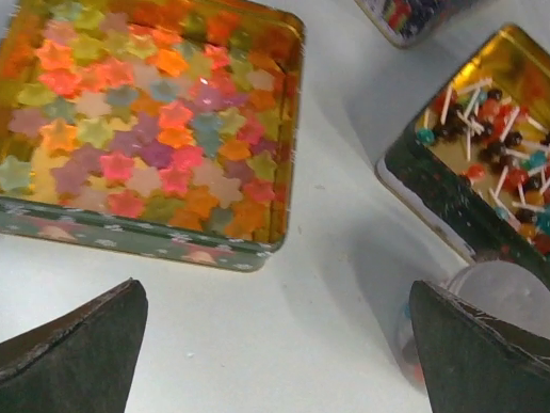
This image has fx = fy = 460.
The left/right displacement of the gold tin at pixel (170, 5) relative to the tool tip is 0.073m to the left.
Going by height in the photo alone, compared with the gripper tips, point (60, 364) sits lower.
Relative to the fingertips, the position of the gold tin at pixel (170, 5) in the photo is higher.
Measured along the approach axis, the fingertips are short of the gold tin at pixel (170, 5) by 0.238m.
